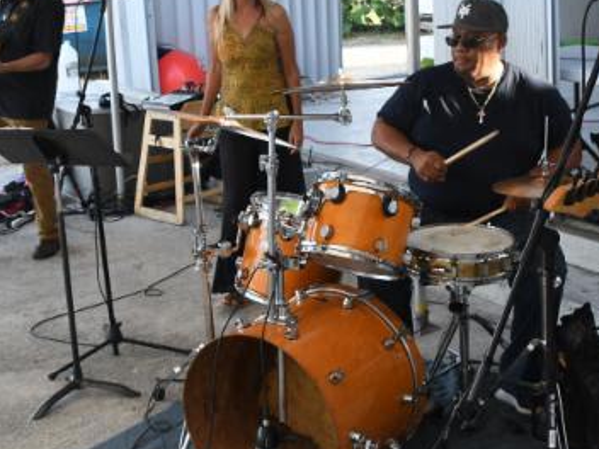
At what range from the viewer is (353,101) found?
27.7 feet

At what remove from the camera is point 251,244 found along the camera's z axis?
11.6ft

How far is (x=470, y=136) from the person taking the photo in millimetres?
3608

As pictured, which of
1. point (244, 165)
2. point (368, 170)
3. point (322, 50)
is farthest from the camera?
point (322, 50)

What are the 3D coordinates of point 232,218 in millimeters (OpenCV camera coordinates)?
(-328, -31, 5083)

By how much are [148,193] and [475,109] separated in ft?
12.6

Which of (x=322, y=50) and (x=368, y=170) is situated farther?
(x=322, y=50)

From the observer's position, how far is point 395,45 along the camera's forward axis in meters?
15.1

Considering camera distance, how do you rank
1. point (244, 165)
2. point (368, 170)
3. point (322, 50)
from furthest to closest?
1. point (322, 50)
2. point (368, 170)
3. point (244, 165)

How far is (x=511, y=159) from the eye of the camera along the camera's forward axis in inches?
142

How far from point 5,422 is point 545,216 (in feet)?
8.77

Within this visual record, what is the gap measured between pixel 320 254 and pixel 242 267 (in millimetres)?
411

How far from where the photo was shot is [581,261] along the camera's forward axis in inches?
198

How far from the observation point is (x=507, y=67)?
12.1 ft

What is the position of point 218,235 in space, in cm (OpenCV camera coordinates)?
(-50, 7, 639)

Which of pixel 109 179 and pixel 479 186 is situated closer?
pixel 479 186

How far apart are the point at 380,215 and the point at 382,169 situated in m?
3.24

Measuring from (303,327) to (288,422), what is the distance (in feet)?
1.82

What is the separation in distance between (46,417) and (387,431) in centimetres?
153

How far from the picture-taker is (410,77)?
383 cm

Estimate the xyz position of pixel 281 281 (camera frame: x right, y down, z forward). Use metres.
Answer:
(-0.05, 0.17, 3.14)

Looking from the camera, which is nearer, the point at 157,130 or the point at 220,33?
the point at 220,33

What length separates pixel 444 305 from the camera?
16.4 feet
